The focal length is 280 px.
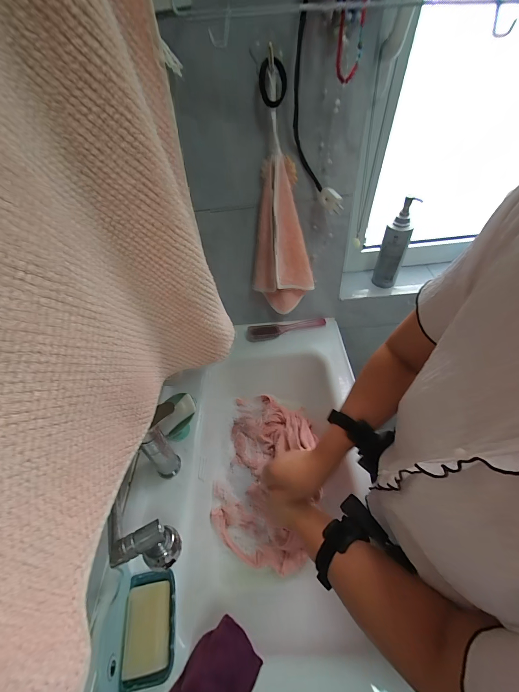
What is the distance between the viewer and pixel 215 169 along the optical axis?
0.553 m

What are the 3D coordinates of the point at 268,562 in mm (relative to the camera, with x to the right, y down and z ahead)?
(18, 442, 571)

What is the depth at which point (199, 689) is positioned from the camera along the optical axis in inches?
14.62

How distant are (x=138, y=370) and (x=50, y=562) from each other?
0.162m

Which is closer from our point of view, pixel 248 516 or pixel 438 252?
pixel 248 516

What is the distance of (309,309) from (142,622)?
2.392ft

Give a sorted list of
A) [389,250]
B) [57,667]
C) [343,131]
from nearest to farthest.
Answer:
[57,667], [343,131], [389,250]

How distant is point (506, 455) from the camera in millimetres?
188

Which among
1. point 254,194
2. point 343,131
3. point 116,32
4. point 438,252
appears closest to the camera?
point 116,32

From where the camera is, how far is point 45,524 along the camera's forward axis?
0.182 meters

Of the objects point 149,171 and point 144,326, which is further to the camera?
point 144,326

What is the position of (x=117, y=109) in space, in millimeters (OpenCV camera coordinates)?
(-107, -178, 211)

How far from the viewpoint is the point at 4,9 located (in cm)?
16.3

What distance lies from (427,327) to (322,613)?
1.596 feet

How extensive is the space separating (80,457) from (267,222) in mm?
530

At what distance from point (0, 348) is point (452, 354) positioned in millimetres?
351

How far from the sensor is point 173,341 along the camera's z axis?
0.373 meters

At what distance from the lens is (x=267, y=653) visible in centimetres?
41.7

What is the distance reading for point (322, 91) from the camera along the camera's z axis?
46.7 cm

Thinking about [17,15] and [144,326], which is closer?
[17,15]

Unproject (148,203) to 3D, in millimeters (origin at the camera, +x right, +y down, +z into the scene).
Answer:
(-103, -131, 258)

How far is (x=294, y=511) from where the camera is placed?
42.3 cm

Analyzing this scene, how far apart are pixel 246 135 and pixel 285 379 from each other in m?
0.574
